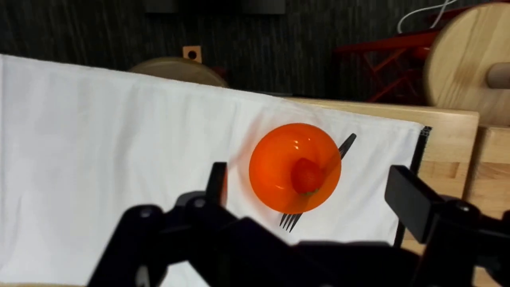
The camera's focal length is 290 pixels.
The z-distance from the camera to the white cloth at 159,159 is thirty-nine centimetres.
The orange bowl at 279,167 is roughly twelve centimetres across.
In camera coordinates, the orange bowl at 279,167 has a depth of forty centimetres.
In this image, the depth of the fork at 348,145 is roughly forty-two centimetres.
